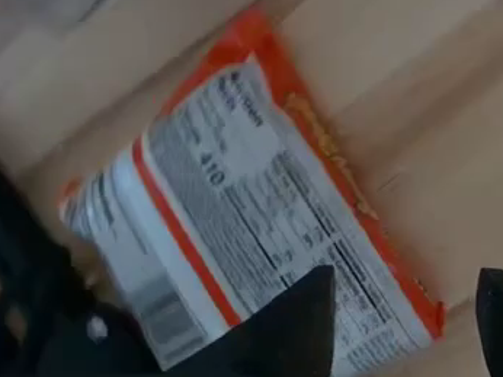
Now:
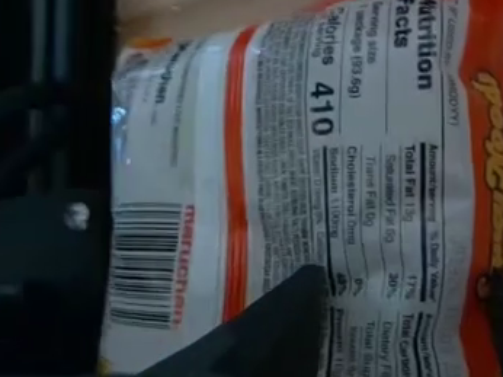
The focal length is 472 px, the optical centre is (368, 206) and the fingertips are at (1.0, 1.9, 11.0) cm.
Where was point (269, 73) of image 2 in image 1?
[168, 164]
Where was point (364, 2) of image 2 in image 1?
[197, 92]
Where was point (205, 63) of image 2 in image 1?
[123, 179]
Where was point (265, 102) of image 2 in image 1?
[176, 182]
